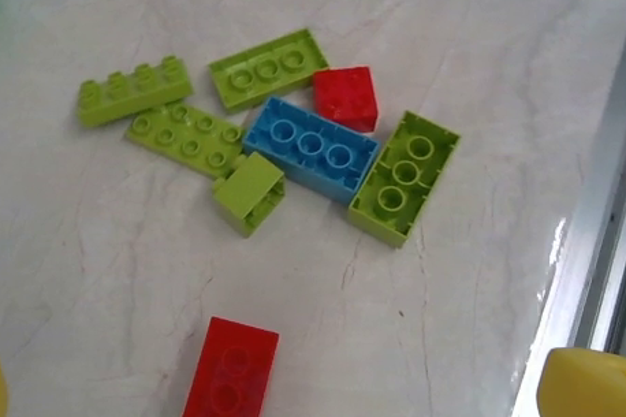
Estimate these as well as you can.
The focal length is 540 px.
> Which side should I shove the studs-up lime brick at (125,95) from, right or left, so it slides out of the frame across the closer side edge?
Right.
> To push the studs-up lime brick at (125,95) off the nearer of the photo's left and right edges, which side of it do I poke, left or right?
Right.
